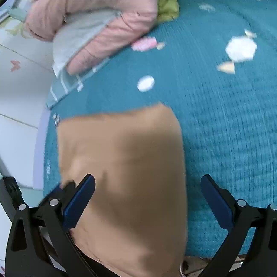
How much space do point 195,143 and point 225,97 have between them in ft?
0.310

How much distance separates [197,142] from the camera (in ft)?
0.616

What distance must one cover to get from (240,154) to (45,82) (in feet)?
3.142

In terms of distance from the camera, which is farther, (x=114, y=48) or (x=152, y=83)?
(x=114, y=48)

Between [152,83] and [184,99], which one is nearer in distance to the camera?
[184,99]

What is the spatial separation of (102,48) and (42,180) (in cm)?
66.9

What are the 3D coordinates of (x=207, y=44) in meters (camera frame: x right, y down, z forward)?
(0.151, -0.214, 0.211)

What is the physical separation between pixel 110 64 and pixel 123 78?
0.129 metres

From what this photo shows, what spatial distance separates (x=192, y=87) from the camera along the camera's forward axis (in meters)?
0.214

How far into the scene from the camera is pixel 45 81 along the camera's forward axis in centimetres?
62.7

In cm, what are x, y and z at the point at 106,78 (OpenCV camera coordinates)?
(-10.5, -19.3, 38.9)

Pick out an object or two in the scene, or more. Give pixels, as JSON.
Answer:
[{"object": "white wall", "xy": [4, 106]}]

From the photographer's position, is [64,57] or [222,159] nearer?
[222,159]

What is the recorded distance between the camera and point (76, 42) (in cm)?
34.7

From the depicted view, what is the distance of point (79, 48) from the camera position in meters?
0.364

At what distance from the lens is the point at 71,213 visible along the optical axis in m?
0.064

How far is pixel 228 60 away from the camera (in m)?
0.178

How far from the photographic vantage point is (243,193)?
0.411 ft
